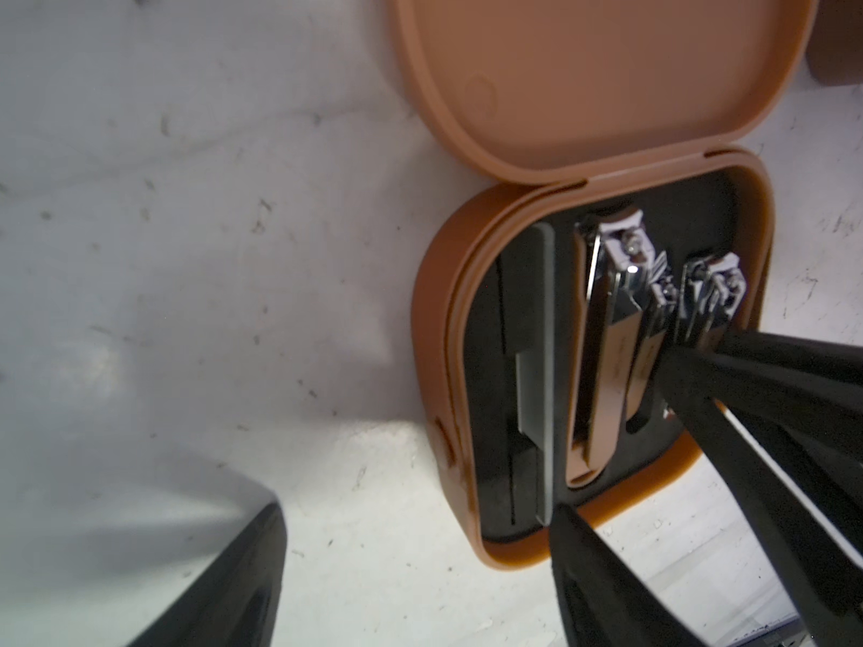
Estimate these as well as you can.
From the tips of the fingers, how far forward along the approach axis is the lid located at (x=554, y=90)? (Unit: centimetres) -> 2.5 centimetres
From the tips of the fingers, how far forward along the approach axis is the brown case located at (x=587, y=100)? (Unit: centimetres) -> 2.8 centimetres
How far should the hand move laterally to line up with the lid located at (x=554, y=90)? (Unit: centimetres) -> Right 2.7 centimetres
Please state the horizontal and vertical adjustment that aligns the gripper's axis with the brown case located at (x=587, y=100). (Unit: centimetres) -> Right 3.6 centimetres, up 9.2 centimetres
